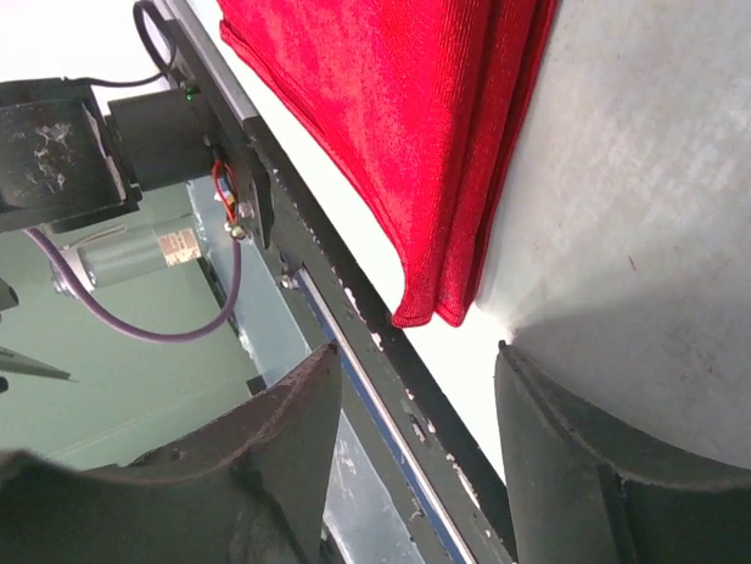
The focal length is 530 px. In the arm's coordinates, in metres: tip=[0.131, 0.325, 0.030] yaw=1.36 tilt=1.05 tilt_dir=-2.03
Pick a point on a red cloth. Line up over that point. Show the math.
Red cloth: pixel (399, 76)
Going straight down, the gripper lands at: (480, 326)
Error right in the image: about -0.028 m
Error up in the image: about 0.067 m
Image right, in the arm's axes = (cos(yaw), sin(yaw)) = (cos(1.36), sin(1.36)) = (0.209, 0.978)
Image up, in the arm's axes = (-sin(yaw), cos(yaw)) = (-0.978, 0.209)
Move = error right * image right + error up * image up = -0.028 * (0.209, 0.978) + 0.067 * (-0.978, 0.209) = (-0.071, -0.013) m
Target = tip + move = (0.131, 0.325) + (-0.071, -0.013) = (0.060, 0.312) m
Distance to move = sqrt((-0.071)^2 + (-0.013)^2) = 0.072 m
Lined up already (within 0.02 m)? 0.072 >= 0.02, so no
